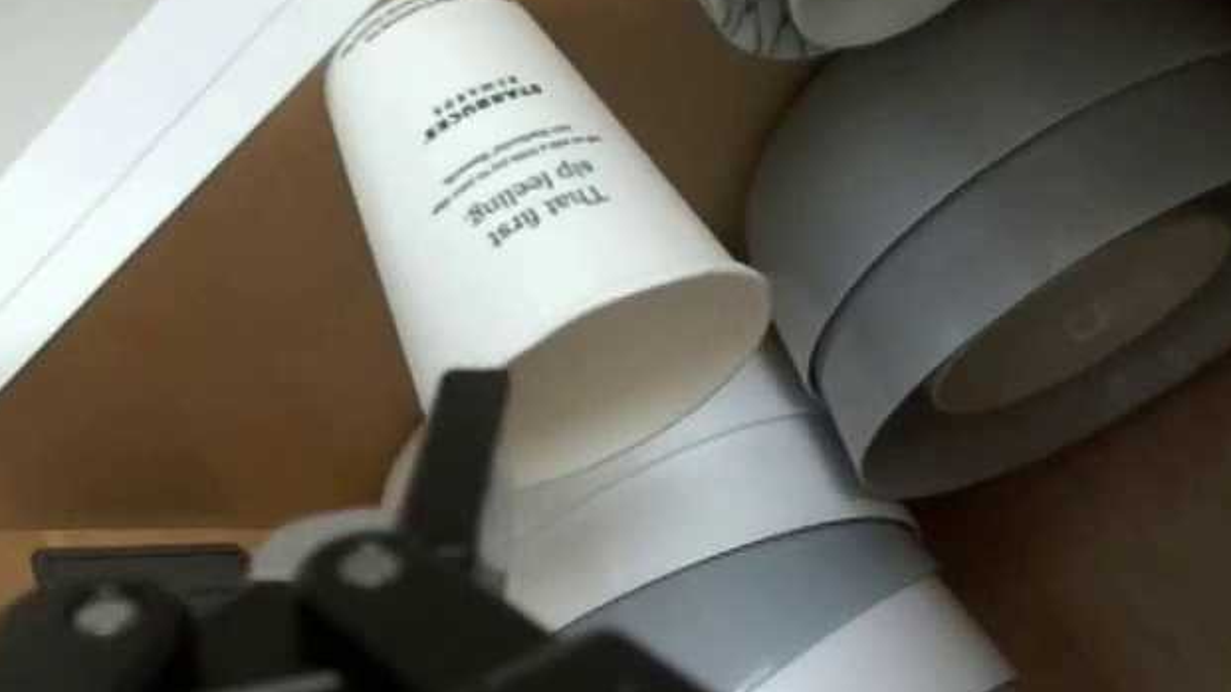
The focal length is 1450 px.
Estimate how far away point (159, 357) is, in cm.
39.2
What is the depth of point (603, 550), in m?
0.437
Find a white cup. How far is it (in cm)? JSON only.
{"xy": [561, 274], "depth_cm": 27.4}
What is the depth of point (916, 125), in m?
0.391
